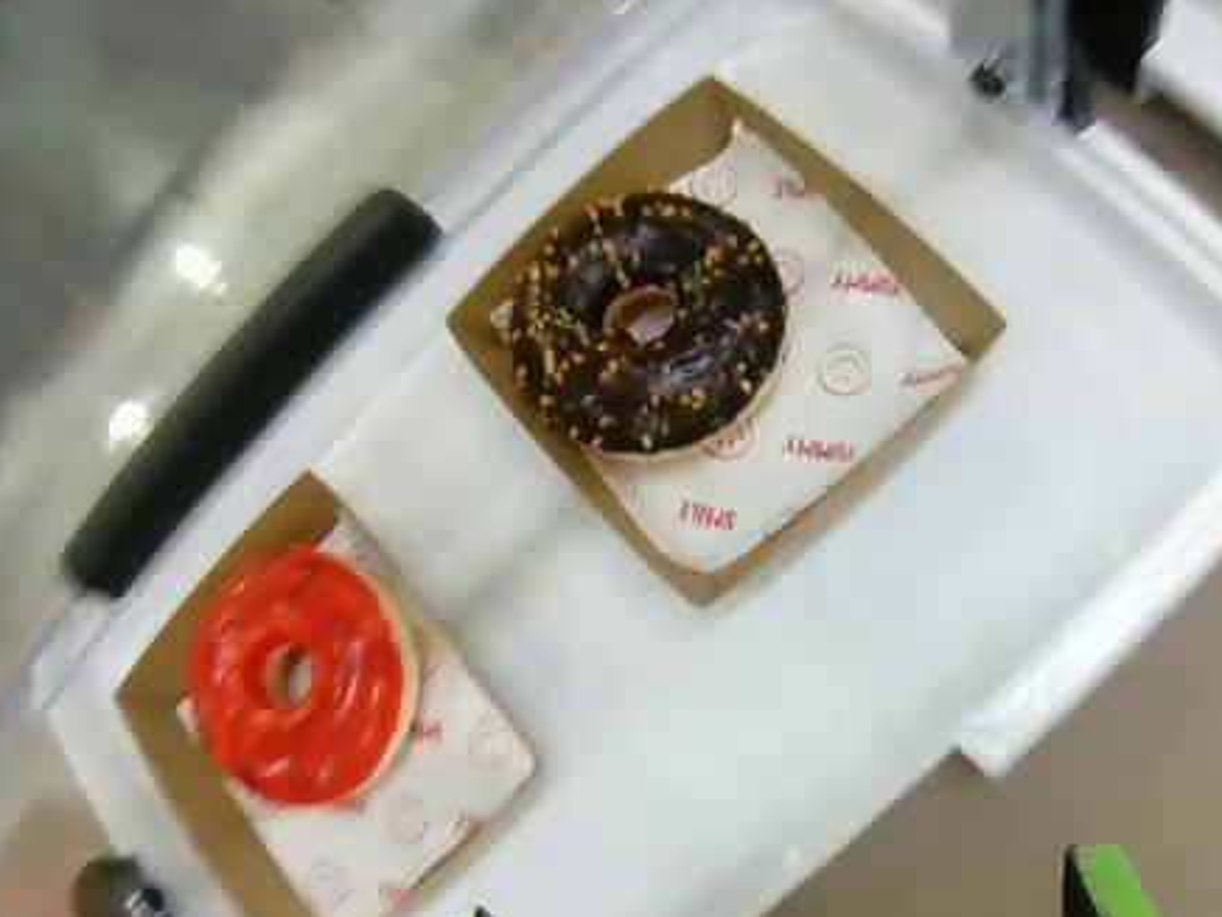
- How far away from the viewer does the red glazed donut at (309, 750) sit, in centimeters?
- Depth: 33.0 centimeters.
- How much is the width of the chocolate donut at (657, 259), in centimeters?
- Somewhere near 9.0 centimeters.
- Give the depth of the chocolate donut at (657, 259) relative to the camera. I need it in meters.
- About 0.320 meters from the camera.
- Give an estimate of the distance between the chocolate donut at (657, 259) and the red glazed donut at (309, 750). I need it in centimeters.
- 20.2 centimeters or so.
